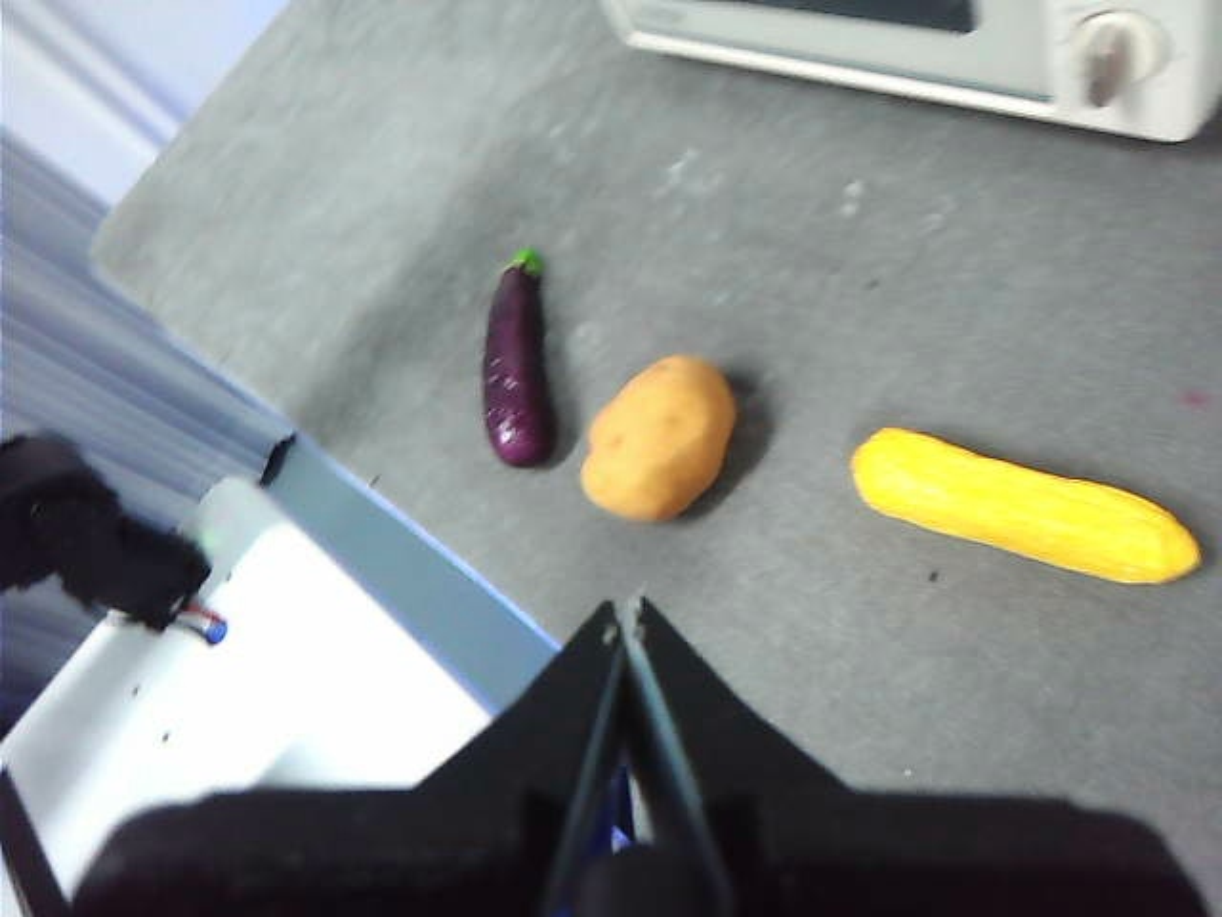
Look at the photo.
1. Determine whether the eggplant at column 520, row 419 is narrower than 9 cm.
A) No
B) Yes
B) Yes
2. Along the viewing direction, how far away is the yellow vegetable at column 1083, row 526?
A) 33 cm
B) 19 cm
A) 33 cm
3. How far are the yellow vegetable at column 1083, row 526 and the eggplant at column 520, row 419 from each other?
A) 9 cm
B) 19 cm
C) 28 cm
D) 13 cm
C) 28 cm
